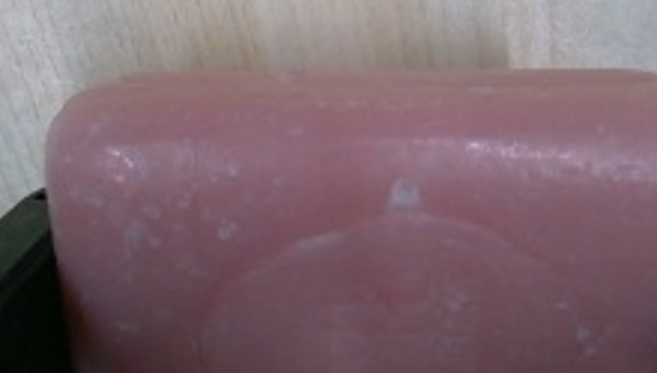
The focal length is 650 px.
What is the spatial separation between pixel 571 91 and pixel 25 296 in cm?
6.3

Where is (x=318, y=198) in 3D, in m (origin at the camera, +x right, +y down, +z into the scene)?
(-0.001, 0.001, 0.068)

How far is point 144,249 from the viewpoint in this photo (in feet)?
0.230

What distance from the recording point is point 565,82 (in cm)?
7.2

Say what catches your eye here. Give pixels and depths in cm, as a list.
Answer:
- pink soap bar (389,273): 7.1 cm

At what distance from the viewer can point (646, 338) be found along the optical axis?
0.076 metres

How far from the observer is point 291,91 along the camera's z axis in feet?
0.229

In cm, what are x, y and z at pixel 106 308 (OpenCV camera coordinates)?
(-2.5, 1.4, 7.3)

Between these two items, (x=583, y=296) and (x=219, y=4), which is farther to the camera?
(x=219, y=4)

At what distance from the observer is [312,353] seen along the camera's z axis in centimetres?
7.5

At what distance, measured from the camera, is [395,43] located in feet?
0.358

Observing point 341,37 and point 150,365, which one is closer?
point 150,365

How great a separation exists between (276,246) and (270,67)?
1.87 inches

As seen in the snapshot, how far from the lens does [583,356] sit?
7.6cm

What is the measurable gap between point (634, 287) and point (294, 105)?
0.141 feet

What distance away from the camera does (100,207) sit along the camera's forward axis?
0.068 m

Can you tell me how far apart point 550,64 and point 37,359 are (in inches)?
3.59
